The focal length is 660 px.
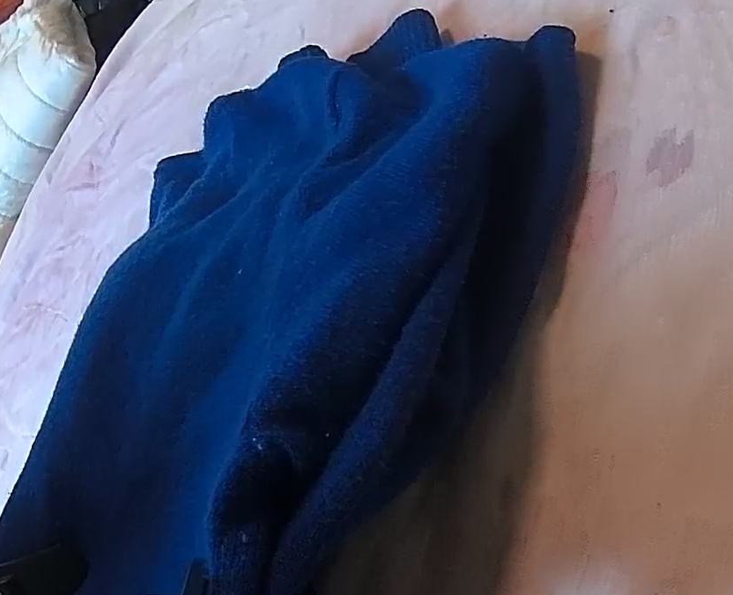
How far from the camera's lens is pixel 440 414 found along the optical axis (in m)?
0.135

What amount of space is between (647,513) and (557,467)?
24mm

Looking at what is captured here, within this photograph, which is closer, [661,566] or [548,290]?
[661,566]

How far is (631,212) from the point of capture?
0.158 meters

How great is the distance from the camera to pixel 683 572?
0.109 meters

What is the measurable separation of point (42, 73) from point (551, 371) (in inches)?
27.78

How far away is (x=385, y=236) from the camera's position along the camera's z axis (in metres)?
0.146

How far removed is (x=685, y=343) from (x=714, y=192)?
0.042 meters

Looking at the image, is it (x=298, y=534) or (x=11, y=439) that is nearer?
(x=298, y=534)

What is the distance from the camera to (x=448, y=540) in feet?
0.477

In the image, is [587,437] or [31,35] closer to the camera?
[587,437]

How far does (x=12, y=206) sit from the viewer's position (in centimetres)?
73.3

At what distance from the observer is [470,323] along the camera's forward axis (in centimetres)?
14.8

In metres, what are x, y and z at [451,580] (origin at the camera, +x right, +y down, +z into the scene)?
(0.021, 0.064, 0.140)

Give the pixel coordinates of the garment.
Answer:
[319,247]

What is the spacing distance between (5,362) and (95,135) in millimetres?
234

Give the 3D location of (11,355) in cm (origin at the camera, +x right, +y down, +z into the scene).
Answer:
(-28.4, 3.9, 47.2)

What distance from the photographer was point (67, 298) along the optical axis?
0.437 meters
